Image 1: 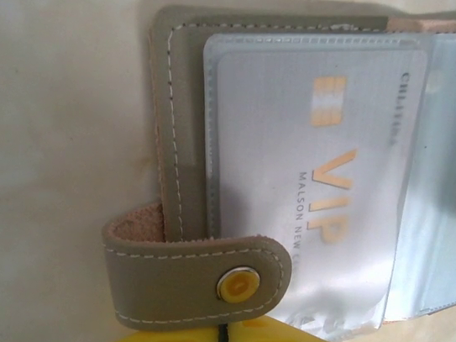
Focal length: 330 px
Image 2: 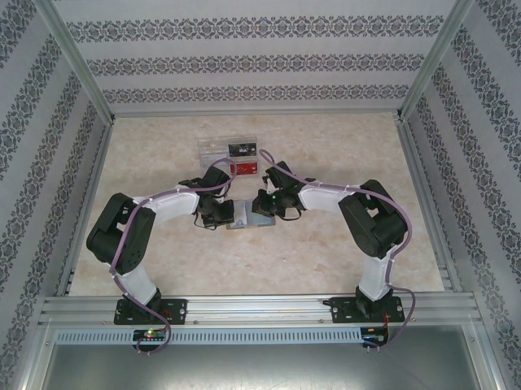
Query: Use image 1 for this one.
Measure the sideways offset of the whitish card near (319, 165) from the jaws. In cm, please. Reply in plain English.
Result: 2.4 cm to the right to line up with the whitish card near (319, 165).
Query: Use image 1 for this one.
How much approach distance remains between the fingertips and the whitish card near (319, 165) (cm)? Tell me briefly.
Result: 1.1 cm more.
